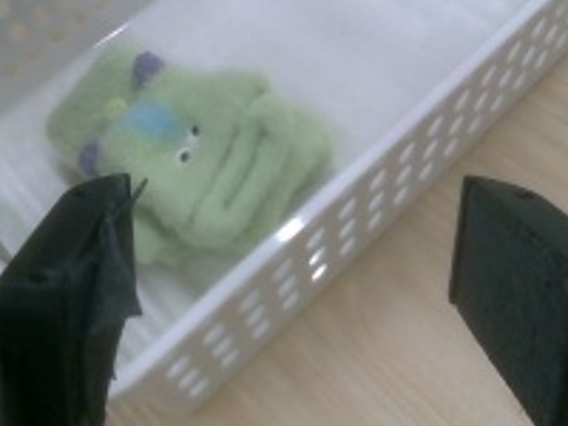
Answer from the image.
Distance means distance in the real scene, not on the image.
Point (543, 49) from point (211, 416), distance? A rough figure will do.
about 0.20 metres
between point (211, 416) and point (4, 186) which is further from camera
point (4, 186)
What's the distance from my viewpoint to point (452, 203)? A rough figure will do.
about 0.26 metres
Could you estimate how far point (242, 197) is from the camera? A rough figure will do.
about 0.23 metres
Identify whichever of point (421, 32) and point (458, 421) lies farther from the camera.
point (421, 32)
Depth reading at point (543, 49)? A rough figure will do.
about 0.26 metres
